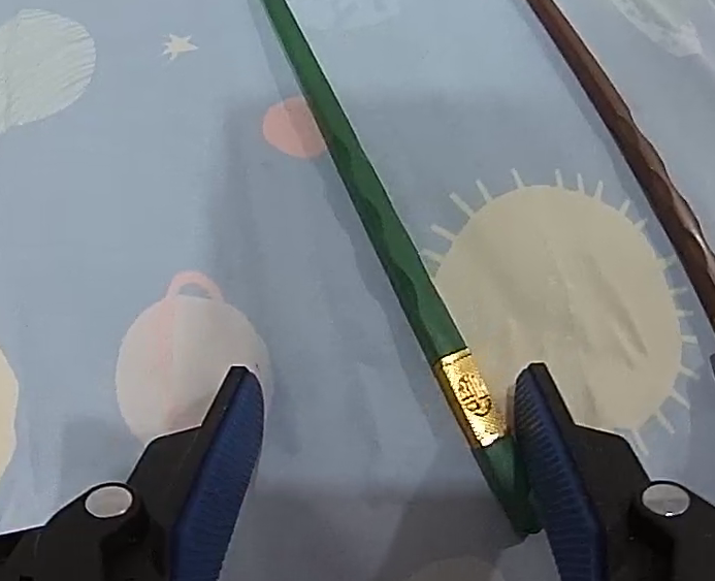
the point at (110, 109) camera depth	15.5 cm
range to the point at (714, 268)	14.0 cm
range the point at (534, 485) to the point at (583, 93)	10.9 cm
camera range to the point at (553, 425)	10.1 cm
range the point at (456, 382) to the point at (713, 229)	8.3 cm
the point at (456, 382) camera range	13.0 cm
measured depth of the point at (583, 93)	16.3 cm
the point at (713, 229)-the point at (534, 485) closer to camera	the point at (534, 485)
